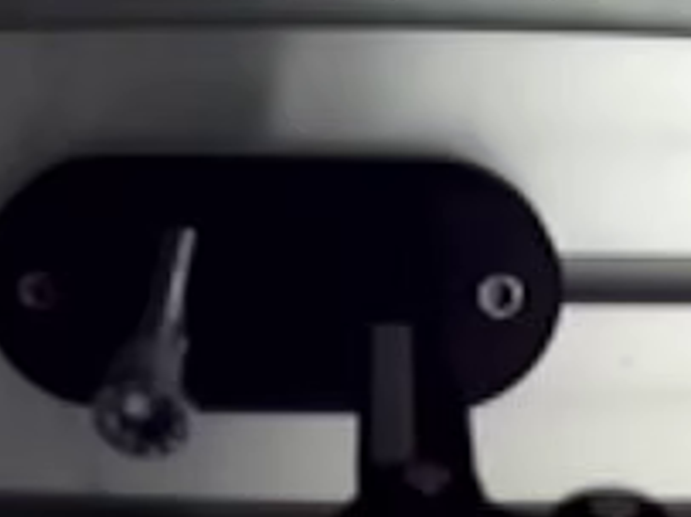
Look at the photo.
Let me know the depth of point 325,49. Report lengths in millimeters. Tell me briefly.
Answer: Relative to the camera, point 325,49 sits at a depth of 227 millimeters.
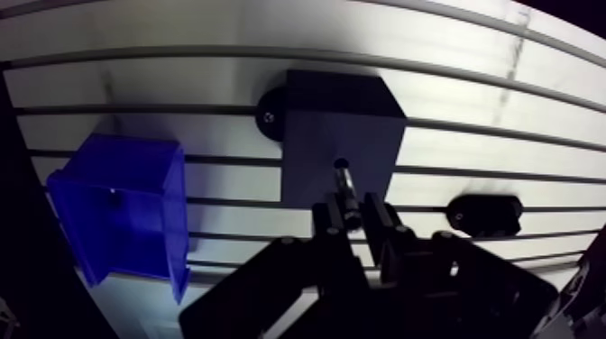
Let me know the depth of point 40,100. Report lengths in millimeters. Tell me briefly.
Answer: Relative to the camera, point 40,100 sits at a depth of 257 millimeters.
